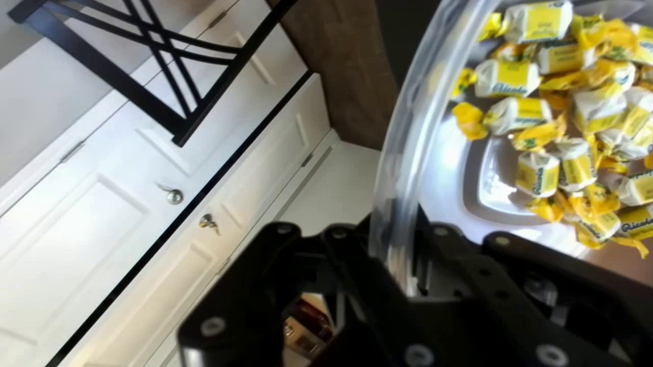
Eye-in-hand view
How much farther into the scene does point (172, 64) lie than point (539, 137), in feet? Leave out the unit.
3
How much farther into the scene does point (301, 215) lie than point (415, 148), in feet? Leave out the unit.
5
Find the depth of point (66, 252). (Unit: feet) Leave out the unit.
4
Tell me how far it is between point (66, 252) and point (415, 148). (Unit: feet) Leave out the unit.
5
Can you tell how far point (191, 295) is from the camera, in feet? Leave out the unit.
5
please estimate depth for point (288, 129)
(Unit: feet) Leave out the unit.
5
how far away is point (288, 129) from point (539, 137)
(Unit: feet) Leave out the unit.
5
